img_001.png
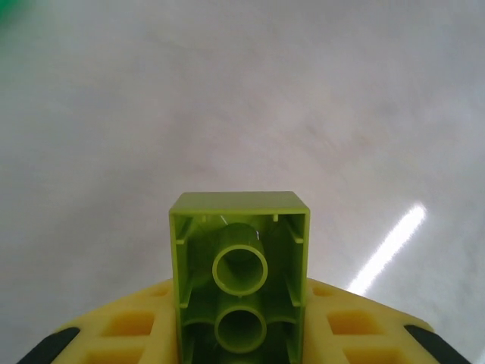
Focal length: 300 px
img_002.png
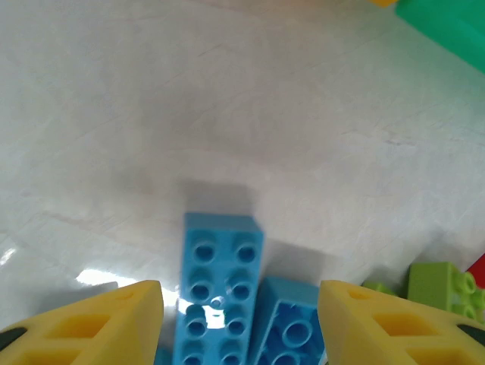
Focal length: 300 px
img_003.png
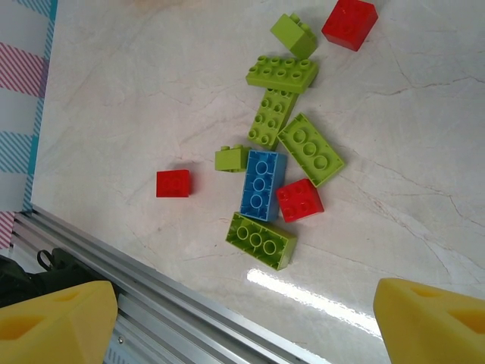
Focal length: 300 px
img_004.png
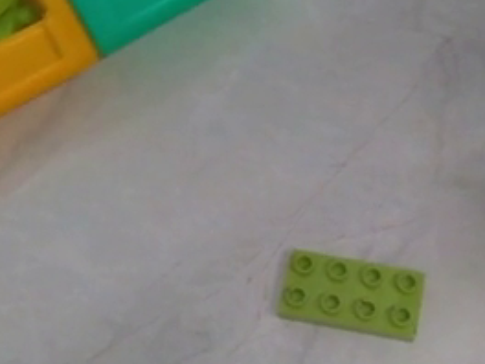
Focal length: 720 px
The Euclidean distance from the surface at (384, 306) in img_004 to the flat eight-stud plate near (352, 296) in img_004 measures 1.6 cm.
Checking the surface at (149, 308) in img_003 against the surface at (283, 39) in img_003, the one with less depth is the surface at (283, 39) in img_003.
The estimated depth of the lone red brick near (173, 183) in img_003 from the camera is 34.7 cm.
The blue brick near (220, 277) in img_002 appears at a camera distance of 11.8 cm.
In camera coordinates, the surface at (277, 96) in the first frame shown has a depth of 20.3 cm.
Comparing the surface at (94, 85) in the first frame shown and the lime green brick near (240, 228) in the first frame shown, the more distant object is the surface at (94, 85) in the first frame shown.
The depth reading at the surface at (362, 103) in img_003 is 25.3 cm.
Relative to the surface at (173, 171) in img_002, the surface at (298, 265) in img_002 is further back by 2.1 cm.
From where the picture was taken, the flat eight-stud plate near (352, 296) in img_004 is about 32.3 cm away.
